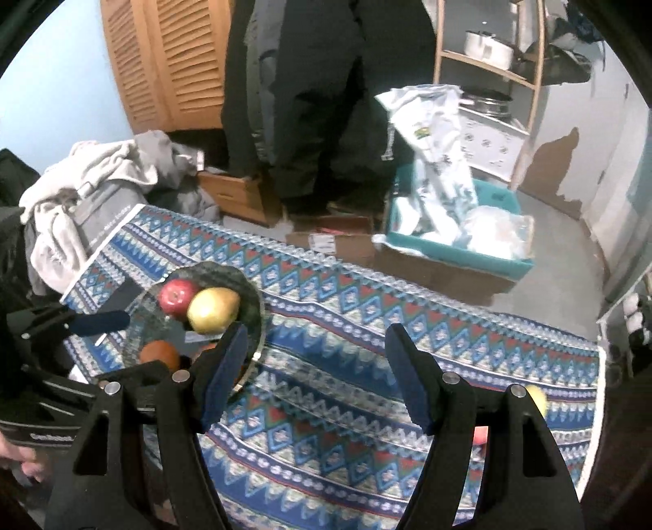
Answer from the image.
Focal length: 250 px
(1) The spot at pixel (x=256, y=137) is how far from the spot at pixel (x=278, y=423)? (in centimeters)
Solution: approximately 60.3 centimeters
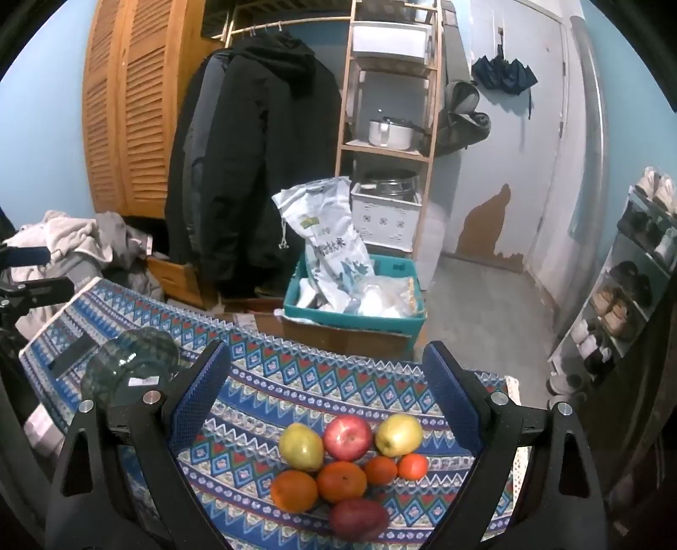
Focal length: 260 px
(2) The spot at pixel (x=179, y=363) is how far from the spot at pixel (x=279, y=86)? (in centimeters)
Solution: approximately 72.5 centimeters
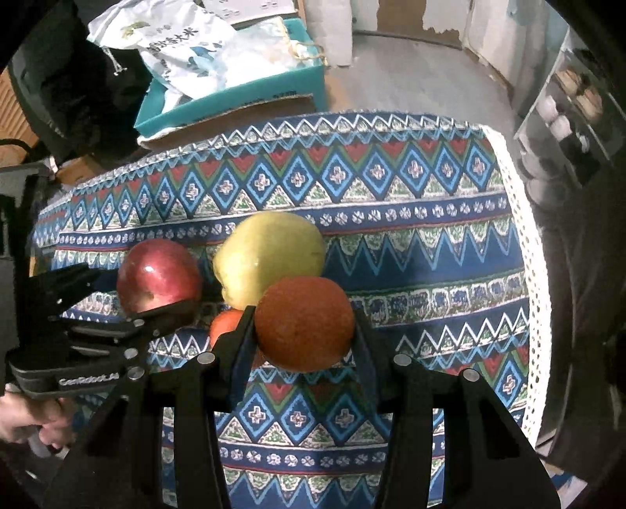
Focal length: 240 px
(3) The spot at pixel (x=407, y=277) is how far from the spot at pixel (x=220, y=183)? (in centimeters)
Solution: approximately 18.8 centimeters
